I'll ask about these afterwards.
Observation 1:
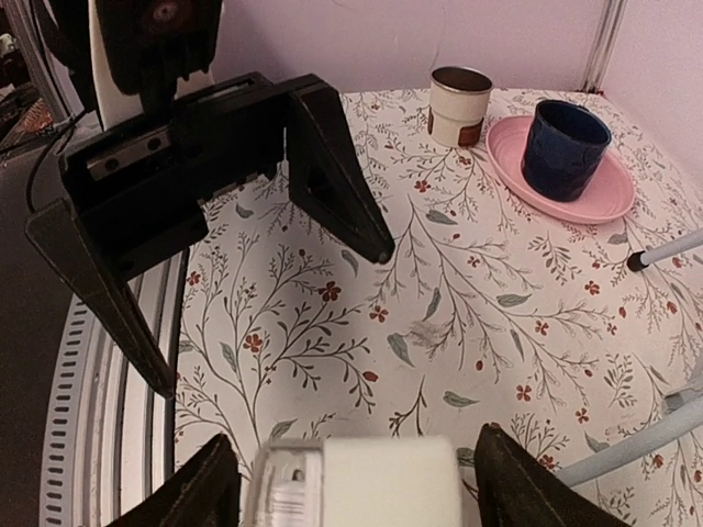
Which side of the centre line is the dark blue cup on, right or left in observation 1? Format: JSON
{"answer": "right"}
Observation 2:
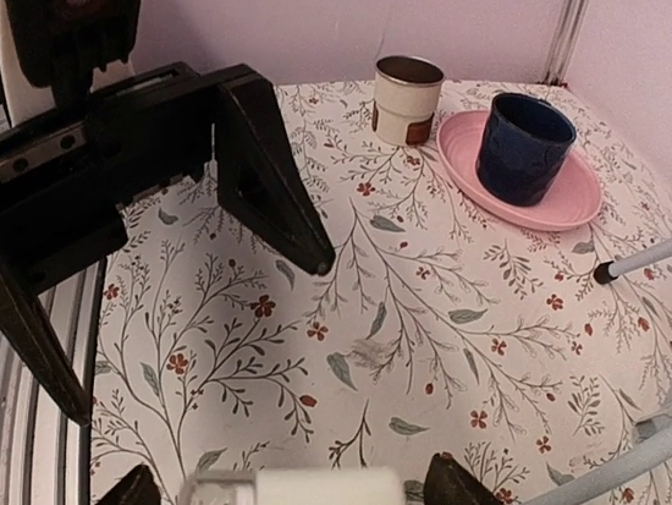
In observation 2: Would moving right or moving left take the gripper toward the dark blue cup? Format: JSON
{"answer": "right"}
